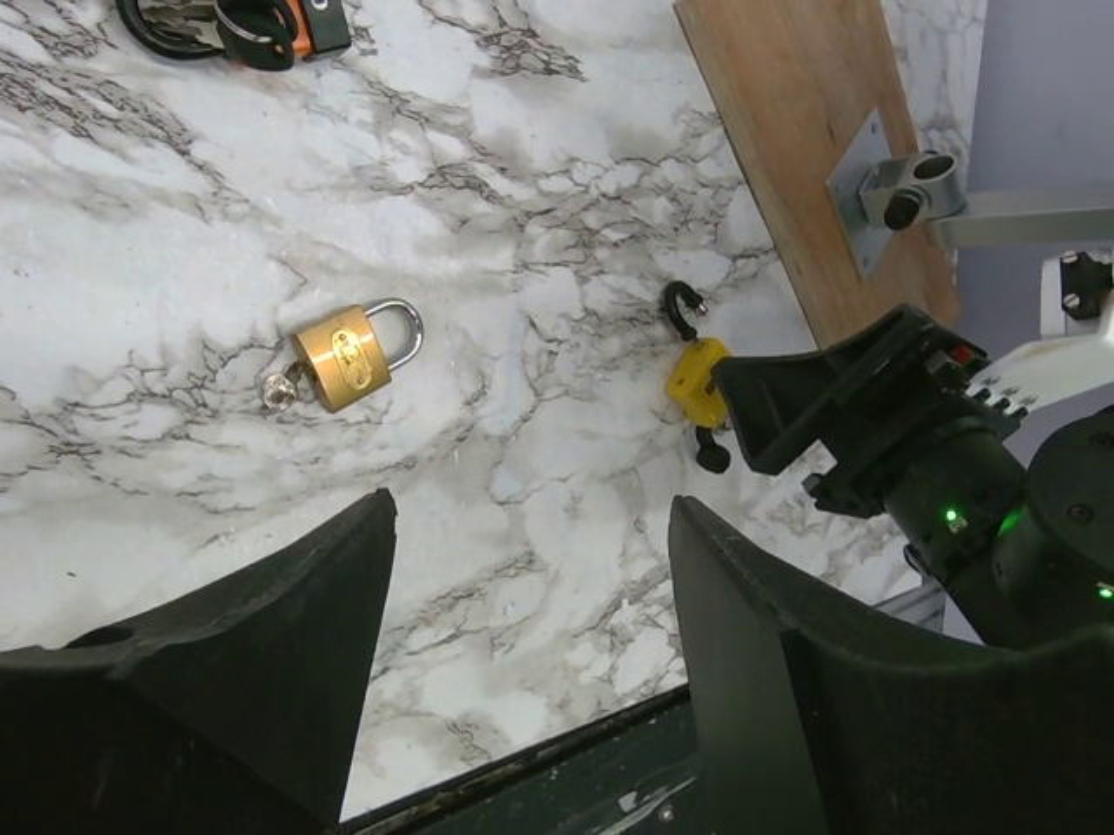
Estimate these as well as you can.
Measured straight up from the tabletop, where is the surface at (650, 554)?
0.0 cm
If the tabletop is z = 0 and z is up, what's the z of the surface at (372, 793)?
0.0 cm
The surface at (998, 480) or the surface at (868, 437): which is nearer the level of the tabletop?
The surface at (868, 437)
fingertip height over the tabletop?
17.2 cm
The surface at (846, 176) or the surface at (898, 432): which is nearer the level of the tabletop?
The surface at (846, 176)
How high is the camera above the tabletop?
28.5 cm
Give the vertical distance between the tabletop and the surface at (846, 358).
13.8 cm
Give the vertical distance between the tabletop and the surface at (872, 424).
14.7 cm
